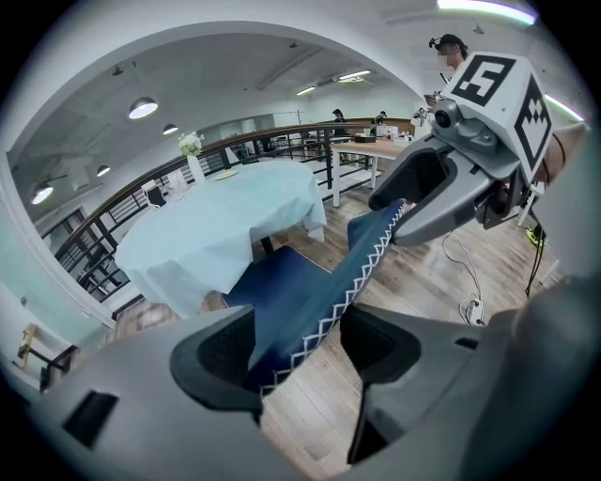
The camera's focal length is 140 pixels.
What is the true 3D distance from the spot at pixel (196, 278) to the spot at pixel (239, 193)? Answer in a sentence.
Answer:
The distance of the spot at pixel (196, 278) from the spot at pixel (239, 193) is about 1.0 feet.
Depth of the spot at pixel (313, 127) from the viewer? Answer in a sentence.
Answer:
The z-distance from the camera to the spot at pixel (313, 127) is 4.4 feet.
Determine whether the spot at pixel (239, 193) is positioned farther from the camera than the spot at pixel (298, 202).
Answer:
Yes
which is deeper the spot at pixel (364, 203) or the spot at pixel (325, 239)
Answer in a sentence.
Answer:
Of the spot at pixel (364, 203) and the spot at pixel (325, 239), the more distant from the viewpoint is the spot at pixel (364, 203).
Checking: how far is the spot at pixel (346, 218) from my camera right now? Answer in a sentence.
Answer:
In camera coordinates, the spot at pixel (346, 218) has a depth of 5.2 feet.
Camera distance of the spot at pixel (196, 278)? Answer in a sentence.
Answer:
The camera is separated from the spot at pixel (196, 278) by 0.9 feet.
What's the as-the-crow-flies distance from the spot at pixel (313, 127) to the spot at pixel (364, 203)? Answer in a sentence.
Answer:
The estimated distance from the spot at pixel (364, 203) to the spot at pixel (313, 127) is 3.8 feet.
